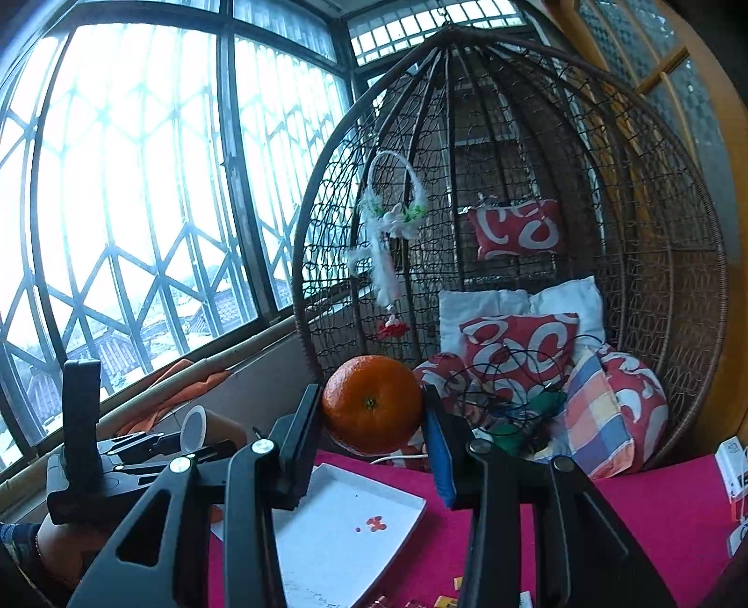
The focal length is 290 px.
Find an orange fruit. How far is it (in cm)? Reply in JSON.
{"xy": [372, 408], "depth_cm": 10.0}
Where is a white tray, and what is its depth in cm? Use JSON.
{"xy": [320, 553], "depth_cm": 37.3}
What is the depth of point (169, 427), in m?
0.467
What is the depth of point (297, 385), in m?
0.809
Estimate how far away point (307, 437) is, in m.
0.084
